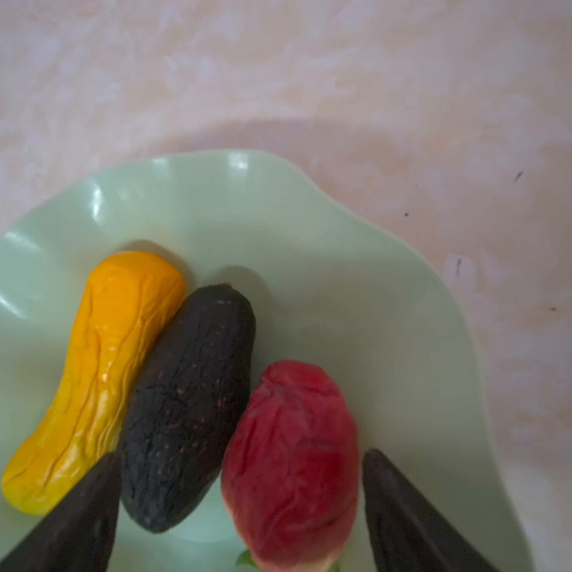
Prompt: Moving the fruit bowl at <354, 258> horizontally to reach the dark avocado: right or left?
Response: Left

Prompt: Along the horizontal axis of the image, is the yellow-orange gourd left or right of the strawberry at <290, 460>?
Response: Left

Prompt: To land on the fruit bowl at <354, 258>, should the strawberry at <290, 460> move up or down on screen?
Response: Up

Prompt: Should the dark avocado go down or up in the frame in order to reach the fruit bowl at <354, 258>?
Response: Up

